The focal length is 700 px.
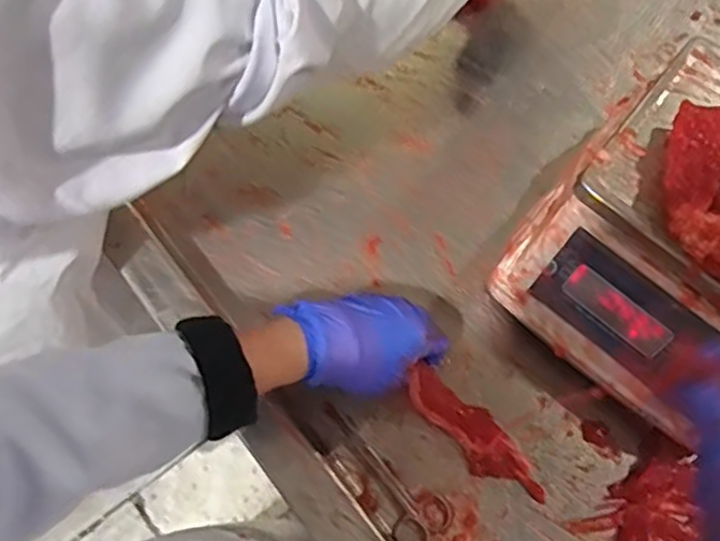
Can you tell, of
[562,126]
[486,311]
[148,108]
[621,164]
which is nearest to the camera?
[148,108]

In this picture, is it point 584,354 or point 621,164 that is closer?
point 621,164

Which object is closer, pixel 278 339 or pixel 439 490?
pixel 278 339

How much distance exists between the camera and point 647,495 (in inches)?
21.37

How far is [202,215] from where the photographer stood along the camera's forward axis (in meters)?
0.61

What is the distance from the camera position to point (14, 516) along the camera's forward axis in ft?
1.25

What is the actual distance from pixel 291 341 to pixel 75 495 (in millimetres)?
149

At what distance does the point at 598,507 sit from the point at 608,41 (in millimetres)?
453

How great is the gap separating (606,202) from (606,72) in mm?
264

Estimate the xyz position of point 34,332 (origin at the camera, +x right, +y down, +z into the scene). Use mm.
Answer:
(-238, 45, 542)

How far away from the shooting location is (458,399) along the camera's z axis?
0.56 m

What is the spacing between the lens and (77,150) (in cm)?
38.9

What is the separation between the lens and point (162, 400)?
409 mm

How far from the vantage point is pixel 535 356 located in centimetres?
58.8

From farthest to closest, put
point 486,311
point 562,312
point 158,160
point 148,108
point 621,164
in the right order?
point 486,311
point 562,312
point 621,164
point 158,160
point 148,108

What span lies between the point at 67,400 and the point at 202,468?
102.1 centimetres

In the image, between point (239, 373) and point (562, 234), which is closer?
point (239, 373)

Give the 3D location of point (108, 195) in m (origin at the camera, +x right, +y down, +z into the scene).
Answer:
(-0.144, -0.043, 0.422)

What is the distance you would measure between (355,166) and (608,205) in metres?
0.25

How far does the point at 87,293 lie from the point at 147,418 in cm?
19.4

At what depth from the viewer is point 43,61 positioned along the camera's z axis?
1.112 ft

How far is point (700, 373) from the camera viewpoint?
366 mm

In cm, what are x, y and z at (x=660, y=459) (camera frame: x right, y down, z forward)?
(24.5, 15.4, 54.8)
